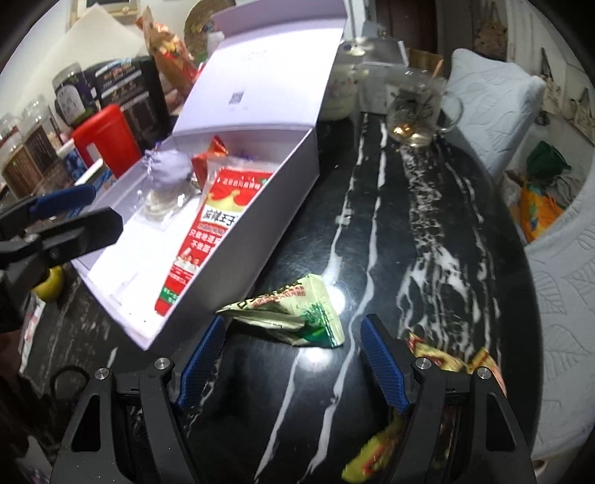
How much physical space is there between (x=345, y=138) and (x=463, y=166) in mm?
175

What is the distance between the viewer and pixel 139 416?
0.111 metres

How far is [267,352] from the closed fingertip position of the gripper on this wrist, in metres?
0.033

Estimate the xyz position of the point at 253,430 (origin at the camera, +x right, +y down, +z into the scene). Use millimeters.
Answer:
(-24, 107, 107)

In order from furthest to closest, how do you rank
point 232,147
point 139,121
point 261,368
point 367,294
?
point 139,121 → point 232,147 → point 367,294 → point 261,368

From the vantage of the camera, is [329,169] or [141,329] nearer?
[141,329]

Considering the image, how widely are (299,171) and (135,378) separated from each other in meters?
0.188

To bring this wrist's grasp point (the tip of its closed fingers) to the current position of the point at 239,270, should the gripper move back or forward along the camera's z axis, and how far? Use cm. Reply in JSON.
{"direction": "forward", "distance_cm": 2.0}

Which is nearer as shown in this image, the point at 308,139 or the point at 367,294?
the point at 367,294

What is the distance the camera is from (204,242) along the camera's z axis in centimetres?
15.9

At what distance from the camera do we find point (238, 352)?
14.0 cm

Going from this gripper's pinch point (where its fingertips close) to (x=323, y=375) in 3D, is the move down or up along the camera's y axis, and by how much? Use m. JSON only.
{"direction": "down", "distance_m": 0.037}

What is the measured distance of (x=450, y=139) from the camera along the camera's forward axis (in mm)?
281

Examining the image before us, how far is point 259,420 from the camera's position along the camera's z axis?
11.1 cm

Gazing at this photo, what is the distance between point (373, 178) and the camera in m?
0.230

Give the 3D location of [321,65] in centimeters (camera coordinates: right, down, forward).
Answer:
(3.2, -21.2, 19.2)

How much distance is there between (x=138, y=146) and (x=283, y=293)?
0.363m

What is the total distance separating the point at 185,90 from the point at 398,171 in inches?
15.63

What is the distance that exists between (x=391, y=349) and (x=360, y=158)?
237mm

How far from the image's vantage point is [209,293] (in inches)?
4.94

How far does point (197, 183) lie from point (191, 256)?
0.124m

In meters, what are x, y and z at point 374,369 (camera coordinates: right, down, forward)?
(0.038, 0.054, 0.093)

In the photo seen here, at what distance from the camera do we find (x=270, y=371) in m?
0.131

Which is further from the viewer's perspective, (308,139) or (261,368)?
(308,139)

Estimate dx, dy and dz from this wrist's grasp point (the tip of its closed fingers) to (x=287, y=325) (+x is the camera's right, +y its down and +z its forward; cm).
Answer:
(-0.4, 0.5, -0.2)

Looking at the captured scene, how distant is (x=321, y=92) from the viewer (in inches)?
7.56

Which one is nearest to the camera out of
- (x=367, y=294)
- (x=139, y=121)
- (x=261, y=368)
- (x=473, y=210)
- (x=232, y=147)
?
(x=261, y=368)
